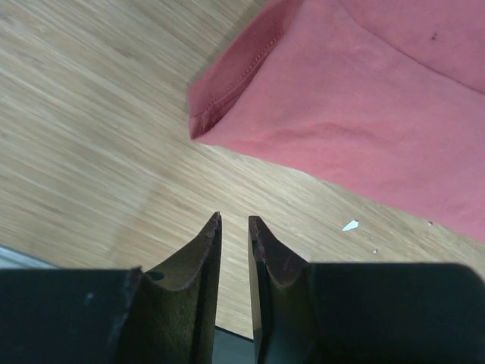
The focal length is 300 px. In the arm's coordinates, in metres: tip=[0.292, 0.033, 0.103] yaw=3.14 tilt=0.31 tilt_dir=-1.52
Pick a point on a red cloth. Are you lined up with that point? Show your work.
Red cloth: pixel (358, 94)
Going straight down, the gripper lands at: (239, 150)
Gap right in the picture ≈ 0.071 m
Gap up in the picture ≈ 0.046 m
Picture right, in the arm's axes = (cos(yaw), sin(yaw)) = (cos(3.14), sin(3.14)) = (-1.000, 0.002)
Picture up, in the arm's axes = (-sin(yaw), cos(yaw)) = (-0.002, -1.000)
Move = gap right * picture right + gap up * picture up = 0.071 * (-1.000, 0.002) + 0.046 * (-0.002, -1.000) = (-0.071, -0.046) m
Goal = tip + move = (0.292, 0.033) + (-0.071, -0.046) = (0.221, -0.013) m
Length of the move = sqrt((-0.071)^2 + (-0.046)^2) = 0.085 m
Lined up (within 0.02 m)? 0.085 >= 0.02, so no
